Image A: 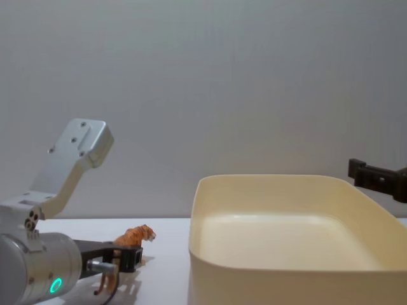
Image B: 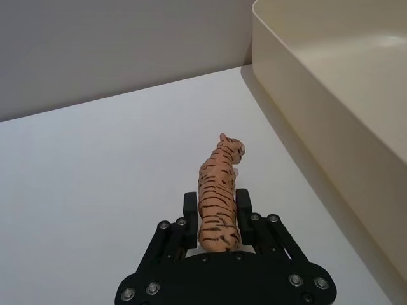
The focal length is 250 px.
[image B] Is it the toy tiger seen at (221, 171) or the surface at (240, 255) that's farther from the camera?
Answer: The toy tiger seen at (221, 171)
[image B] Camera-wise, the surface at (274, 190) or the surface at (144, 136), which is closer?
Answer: The surface at (274, 190)
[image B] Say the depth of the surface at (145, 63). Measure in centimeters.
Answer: 27.5 centimetres
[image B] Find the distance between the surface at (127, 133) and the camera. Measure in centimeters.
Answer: 24.3 centimetres
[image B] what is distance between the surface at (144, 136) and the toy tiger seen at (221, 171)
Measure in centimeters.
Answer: 10.7 centimetres
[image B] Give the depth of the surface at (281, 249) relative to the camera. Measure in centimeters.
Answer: 12.6 centimetres
